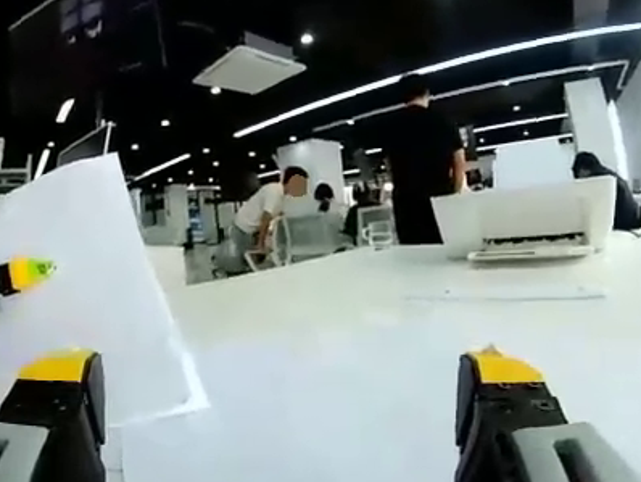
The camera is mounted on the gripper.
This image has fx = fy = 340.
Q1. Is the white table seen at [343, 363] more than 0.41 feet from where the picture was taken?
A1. yep

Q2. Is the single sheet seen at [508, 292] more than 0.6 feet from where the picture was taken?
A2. yep

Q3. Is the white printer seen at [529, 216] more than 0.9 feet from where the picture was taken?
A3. yep

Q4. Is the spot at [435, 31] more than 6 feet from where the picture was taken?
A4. yep

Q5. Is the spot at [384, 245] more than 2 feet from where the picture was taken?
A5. yep

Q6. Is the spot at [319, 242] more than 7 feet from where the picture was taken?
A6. yep

